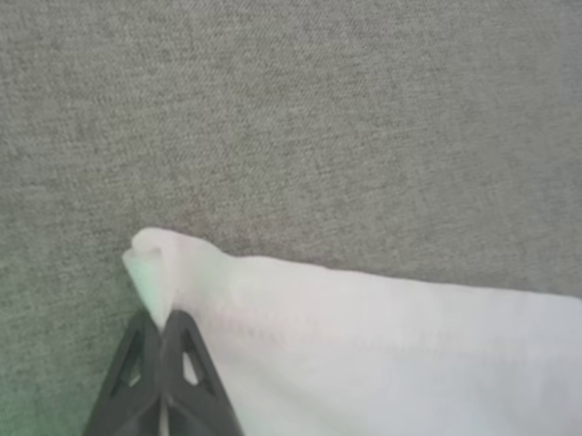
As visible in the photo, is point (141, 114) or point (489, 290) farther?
point (489, 290)

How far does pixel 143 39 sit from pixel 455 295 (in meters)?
0.108

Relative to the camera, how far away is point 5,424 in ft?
0.268

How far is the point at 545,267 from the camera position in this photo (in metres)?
0.166

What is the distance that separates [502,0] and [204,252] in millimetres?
140

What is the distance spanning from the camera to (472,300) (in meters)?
0.143

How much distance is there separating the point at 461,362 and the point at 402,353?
0.77 inches

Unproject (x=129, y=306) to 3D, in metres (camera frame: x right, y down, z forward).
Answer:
(-0.036, 0.020, 0.098)

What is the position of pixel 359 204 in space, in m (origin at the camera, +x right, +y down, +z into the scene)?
(0.018, -0.003, 0.134)

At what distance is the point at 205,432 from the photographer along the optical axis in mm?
69

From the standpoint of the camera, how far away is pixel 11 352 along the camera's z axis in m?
0.084

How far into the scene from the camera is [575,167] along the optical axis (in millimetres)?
181

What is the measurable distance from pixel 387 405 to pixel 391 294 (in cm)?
2.8

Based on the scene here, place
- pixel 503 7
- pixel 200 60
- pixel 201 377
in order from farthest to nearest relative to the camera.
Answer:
1. pixel 503 7
2. pixel 200 60
3. pixel 201 377

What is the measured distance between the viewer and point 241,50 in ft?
0.406

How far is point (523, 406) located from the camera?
14.4cm

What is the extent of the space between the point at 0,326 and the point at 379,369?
9.1 cm

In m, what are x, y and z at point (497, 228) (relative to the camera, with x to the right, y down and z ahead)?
(0.060, 0.004, 0.158)

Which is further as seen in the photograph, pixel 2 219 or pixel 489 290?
pixel 489 290

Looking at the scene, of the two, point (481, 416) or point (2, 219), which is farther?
point (481, 416)

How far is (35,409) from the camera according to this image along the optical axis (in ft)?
0.279

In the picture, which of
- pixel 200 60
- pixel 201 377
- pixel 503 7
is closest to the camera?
pixel 201 377

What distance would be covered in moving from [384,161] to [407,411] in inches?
2.63
